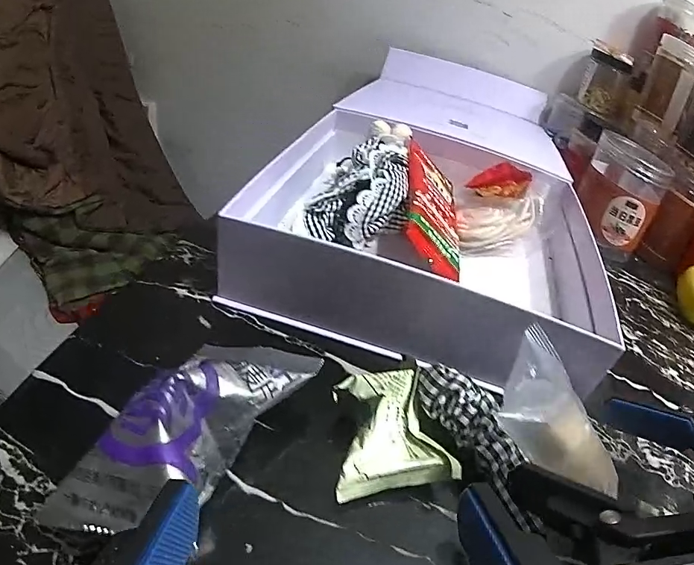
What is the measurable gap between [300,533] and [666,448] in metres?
0.239

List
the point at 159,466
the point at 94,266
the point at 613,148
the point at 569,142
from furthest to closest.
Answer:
1. the point at 94,266
2. the point at 569,142
3. the point at 613,148
4. the point at 159,466

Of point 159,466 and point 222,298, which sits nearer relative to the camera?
point 159,466

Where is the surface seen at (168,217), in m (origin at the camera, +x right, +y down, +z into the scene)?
(-0.313, -0.124, 0.771)

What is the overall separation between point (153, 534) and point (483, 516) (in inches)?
2.93

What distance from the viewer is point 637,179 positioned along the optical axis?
1.167ft

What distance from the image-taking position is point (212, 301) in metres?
0.256

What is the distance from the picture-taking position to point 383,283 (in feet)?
0.733

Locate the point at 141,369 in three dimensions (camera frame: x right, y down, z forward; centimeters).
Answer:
(-10.4, 4.1, 21.1)

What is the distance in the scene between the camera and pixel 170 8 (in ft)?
2.184

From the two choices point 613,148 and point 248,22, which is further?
point 248,22

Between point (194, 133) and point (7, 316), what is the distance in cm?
46.7

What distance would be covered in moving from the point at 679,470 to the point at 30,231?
2.659 ft

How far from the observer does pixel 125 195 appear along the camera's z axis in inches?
28.73

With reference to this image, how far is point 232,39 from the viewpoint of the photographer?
673mm

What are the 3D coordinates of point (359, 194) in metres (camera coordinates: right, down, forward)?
(0.009, -0.058, 0.298)

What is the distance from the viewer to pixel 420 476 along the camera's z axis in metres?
0.179

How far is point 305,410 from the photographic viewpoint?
0.692 feet

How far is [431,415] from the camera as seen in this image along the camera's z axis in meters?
0.204

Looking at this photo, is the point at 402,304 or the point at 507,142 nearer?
the point at 402,304

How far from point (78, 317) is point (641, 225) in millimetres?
710

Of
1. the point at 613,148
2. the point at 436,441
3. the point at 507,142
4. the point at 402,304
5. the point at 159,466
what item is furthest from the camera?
the point at 507,142

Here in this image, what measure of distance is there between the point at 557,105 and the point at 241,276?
48.0 centimetres
